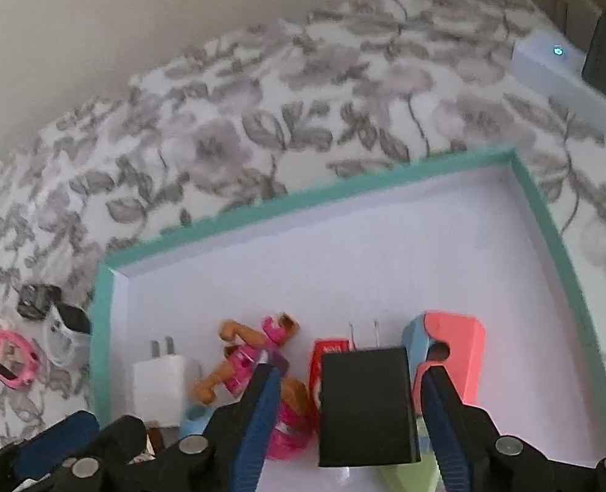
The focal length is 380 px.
Q1. Tell me the distance between the camera and pixel column 329, row 320.
(A) 33.2 cm
(B) 21.2 cm
A1. (B) 21.2 cm

Q2. how far between pixel column 181, row 249 and pixel column 315, row 177
(A) 10.6 cm
(B) 3.7 cm
(C) 2.1 cm
(D) 6.2 cm
A2. (A) 10.6 cm

Q3. Tell me if pixel column 86, row 317 is beyond 20 cm from the camera.
(A) Yes
(B) No
A3. (A) Yes

Q4. Need depth of pixel column 445, row 414 from the camera.
(A) 8.5 cm
(B) 13.8 cm
A4. (A) 8.5 cm

Q5. Which of pixel column 418, row 58 and pixel column 68, row 57 is at the greater distance from the camera?
(A) pixel column 418, row 58
(B) pixel column 68, row 57
A5. (B) pixel column 68, row 57

Q6. Looking at this photo, what's the depth of pixel column 181, row 249?
(A) 25.3 cm
(B) 2.8 cm
(C) 5.8 cm
(D) 12.1 cm
A6. (A) 25.3 cm

Q7. Please tell me the depth of pixel column 315, row 177 as seen from the camera.
(A) 37.3 cm
(B) 26.3 cm
A7. (B) 26.3 cm

